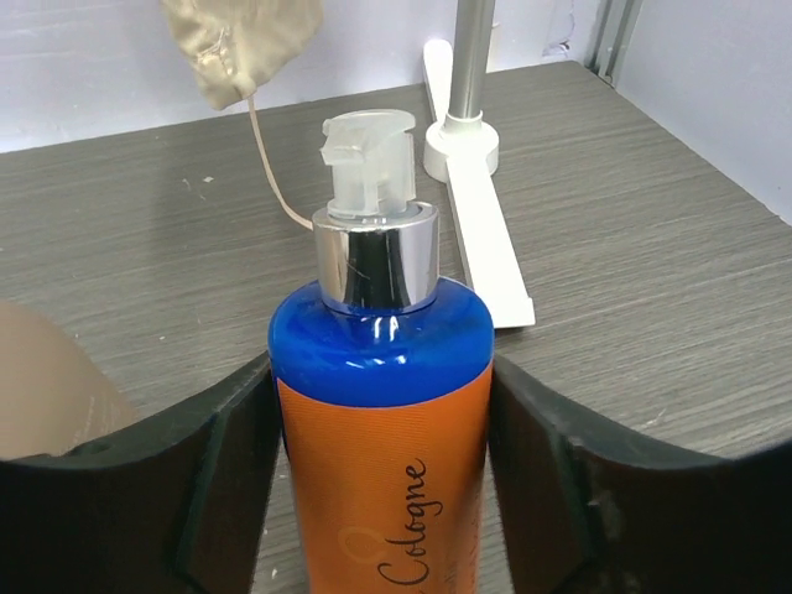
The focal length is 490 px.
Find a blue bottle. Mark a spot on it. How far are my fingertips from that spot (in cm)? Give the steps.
Where the fingertips would meet: at (382, 361), depth ~ 14.9 cm
Blue bottle: at (380, 345), depth ~ 9.8 cm
Ahead = object depth - fingertip depth = 9.8 - 14.9 = -5.1 cm
Right of the fingertips ~ 0.0 cm
Down from the fingertips ~ -0.9 cm
Straight-line distance = sqrt(ahead**2 + right**2 + down**2) = sqrt((-5.1)**2 + 0.0**2 + (-0.9)**2) = 5.2 cm
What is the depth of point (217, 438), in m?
0.092
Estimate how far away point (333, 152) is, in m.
0.096
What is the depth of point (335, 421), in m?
0.101
